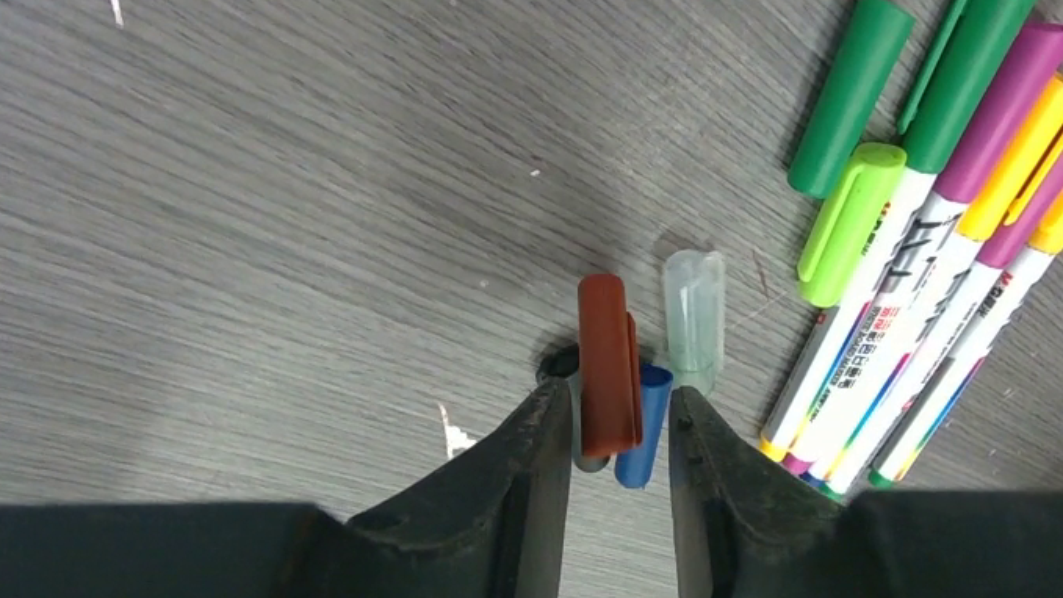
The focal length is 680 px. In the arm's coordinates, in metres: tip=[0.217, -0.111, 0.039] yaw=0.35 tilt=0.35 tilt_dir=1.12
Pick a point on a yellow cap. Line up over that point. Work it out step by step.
Yellow cap: at (1059, 111)
Spot straight below the gripper: (616, 396)
Error right in the picture: about 0.105 m
Error up in the picture: about 0.051 m
Picture right, in the arm's axes = (cos(yaw), sin(yaw)) = (cos(0.35), sin(0.35)) = (0.939, 0.343)
Picture up, in the arm's axes = (-sin(yaw), cos(yaw)) = (-0.343, 0.939)
Move = error right * picture right + error up * picture up = 0.105 * (0.939, 0.343) + 0.051 * (-0.343, 0.939) = (0.081, 0.084) m
New position = tip + move = (0.217, -0.111) + (0.081, 0.084) = (0.298, -0.027) m
Length of the move = sqrt(0.081^2 + 0.084^2) = 0.117 m
Lined up to begin with (within 0.02 m)? 0.117 >= 0.02, so no
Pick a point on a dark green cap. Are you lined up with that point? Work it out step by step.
Dark green cap: at (994, 2)
Spot straight below the gripper: (616, 396)
Error right in the picture: about 0.082 m
Error up in the picture: about 0.075 m
Picture right, in the arm's axes = (cos(yaw), sin(yaw)) = (cos(0.35), sin(0.35)) = (0.939, 0.343)
Picture up, in the arm's axes = (-sin(yaw), cos(yaw)) = (-0.343, 0.939)
Move = error right * picture right + error up * picture up = 0.082 * (0.939, 0.343) + 0.075 * (-0.343, 0.939) = (0.051, 0.099) m
New position = tip + move = (0.217, -0.111) + (0.051, 0.099) = (0.268, -0.012) m
Length of the move = sqrt(0.051^2 + 0.099^2) = 0.111 m
Lined up (within 0.02 m)? 0.111 >= 0.02, so no
